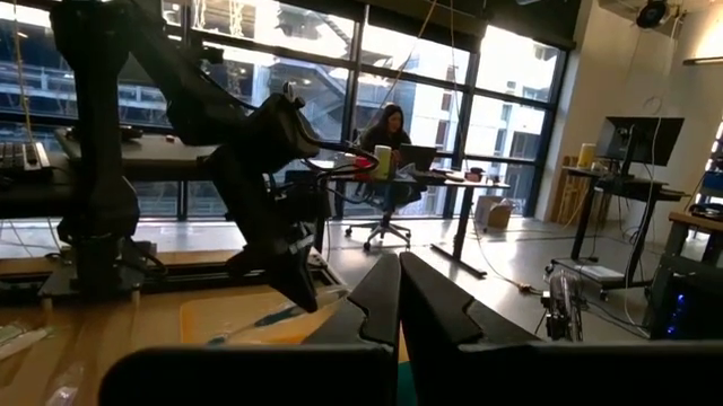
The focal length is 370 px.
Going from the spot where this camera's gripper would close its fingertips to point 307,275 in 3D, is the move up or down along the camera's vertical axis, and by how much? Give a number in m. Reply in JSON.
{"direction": "down", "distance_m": 0.067}

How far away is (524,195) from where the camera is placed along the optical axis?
506.0cm

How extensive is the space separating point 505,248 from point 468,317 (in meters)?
4.119

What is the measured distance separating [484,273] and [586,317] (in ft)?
2.636

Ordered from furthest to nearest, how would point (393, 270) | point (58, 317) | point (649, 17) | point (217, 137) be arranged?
point (649, 17), point (58, 317), point (217, 137), point (393, 270)

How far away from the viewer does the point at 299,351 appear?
3.4cm

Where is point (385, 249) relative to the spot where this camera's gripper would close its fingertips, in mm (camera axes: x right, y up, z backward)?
(145, -428, -3313)

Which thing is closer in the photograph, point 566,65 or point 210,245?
point 210,245

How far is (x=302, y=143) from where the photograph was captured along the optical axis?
0.374 meters

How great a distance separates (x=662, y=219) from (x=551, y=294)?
3.007 meters

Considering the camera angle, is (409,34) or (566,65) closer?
(409,34)

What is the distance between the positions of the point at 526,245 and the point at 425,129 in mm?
1748

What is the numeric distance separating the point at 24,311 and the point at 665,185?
11.498 feet

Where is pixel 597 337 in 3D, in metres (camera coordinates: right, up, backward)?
(1.448, -0.864, -2.294)

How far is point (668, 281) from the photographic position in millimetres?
2244

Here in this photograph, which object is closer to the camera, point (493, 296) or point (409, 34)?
point (493, 296)

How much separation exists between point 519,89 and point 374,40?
2007 mm

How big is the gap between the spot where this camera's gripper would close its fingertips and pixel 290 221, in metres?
0.326

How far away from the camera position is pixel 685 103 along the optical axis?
411.5 cm

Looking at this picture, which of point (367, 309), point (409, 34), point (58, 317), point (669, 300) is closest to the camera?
point (367, 309)

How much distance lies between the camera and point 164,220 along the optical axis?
331.3cm

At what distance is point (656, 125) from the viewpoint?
255.2 centimetres

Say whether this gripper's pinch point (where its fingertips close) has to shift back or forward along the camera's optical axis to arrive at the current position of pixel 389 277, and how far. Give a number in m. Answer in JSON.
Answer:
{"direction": "back", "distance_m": 0.025}

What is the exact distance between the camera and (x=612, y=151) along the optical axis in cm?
283.7

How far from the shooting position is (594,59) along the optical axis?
4.413m

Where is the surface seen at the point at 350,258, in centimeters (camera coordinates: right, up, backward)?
(-15.8, -48.7, -313.8)

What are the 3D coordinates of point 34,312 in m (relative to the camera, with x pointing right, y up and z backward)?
(-0.461, -0.153, -0.496)
